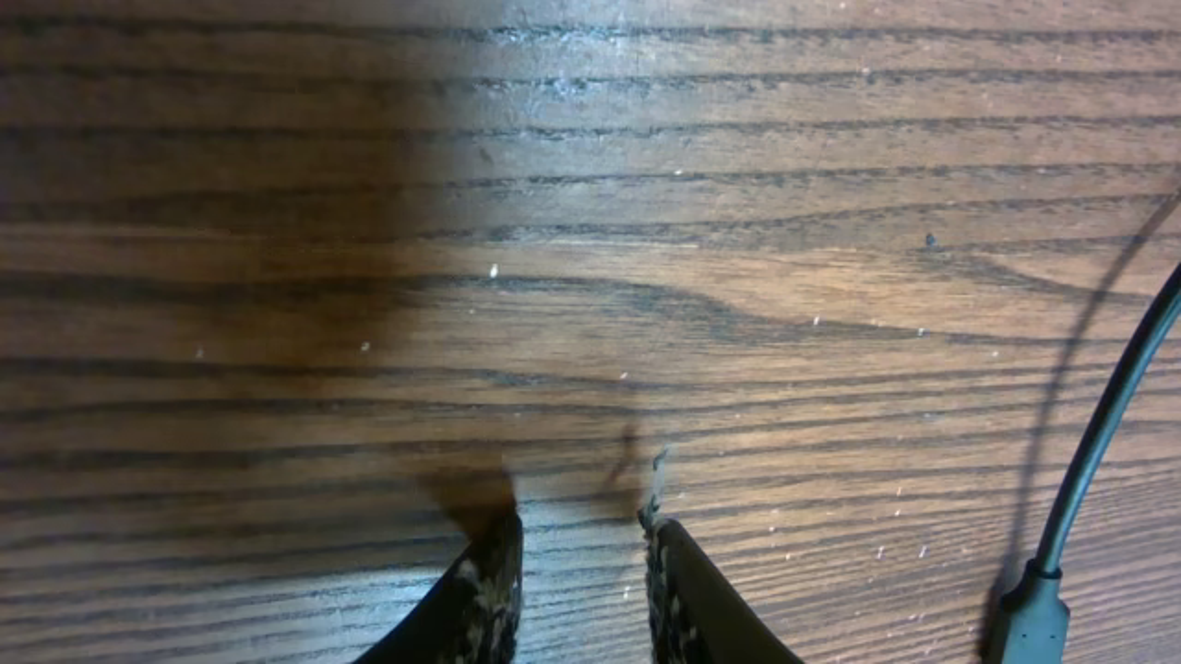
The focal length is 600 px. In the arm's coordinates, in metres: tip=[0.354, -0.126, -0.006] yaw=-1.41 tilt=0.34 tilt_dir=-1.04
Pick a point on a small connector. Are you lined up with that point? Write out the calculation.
Small connector: pixel (1043, 629)
Where the gripper would land: (576, 525)
Offset right in the image ≈ 0.118 m
Offset up in the image ≈ -0.054 m
Image right, in the arm's axes = (cos(yaw), sin(yaw)) = (cos(-1.41), sin(-1.41)) = (0.160, -0.987)
Image up, in the arm's axes = (-sin(yaw), cos(yaw)) = (0.987, 0.160)
Move = offset right * image right + offset up * image up = 0.118 * (0.160, -0.987) + (-0.054) * (0.987, 0.160) = (-0.034, -0.125) m
New position = tip + move = (0.354, -0.126) + (-0.034, -0.125) = (0.320, -0.251) m
Distance to move = sqrt((-0.034)^2 + (-0.125)^2) = 0.130 m
Lined up (within 0.02 m)? 0.130 >= 0.02, so no
